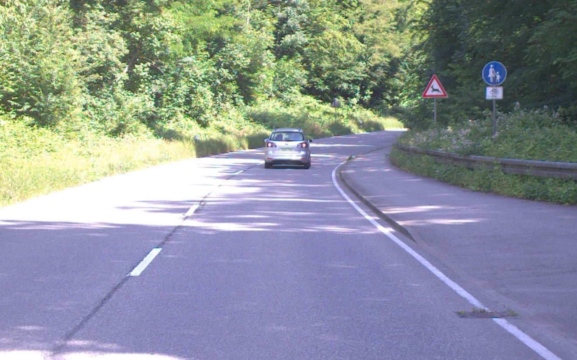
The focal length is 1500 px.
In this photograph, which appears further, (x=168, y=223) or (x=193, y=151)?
(x=193, y=151)

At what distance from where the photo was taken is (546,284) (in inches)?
630

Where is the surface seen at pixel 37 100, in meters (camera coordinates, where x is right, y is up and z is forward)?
(-9.08, 2.86, 54.45)

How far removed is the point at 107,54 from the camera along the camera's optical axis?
63.7 metres

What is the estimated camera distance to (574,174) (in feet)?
94.7

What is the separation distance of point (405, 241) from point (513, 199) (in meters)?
8.86

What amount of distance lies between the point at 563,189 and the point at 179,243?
10003 mm

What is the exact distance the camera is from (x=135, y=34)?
67.1 meters

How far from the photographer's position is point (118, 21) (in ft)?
209

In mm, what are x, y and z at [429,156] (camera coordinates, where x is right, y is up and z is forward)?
(4340, 721, 46346)

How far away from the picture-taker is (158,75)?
74.1 m

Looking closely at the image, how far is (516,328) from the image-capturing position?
12729 mm

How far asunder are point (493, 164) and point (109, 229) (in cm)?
1208

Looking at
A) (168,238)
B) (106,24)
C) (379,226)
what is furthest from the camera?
(106,24)

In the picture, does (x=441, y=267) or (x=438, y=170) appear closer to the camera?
(x=441, y=267)

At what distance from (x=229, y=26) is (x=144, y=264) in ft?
201

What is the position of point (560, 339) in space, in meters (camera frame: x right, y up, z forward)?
(2.13, -1.24, 11.82)

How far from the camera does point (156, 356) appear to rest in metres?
10.6

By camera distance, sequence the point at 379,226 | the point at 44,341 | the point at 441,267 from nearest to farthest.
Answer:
the point at 44,341, the point at 441,267, the point at 379,226

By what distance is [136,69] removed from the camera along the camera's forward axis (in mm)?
66427

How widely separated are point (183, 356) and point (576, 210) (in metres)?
17.4

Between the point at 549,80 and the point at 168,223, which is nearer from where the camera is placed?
the point at 168,223

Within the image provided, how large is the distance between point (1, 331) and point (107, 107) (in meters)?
53.3
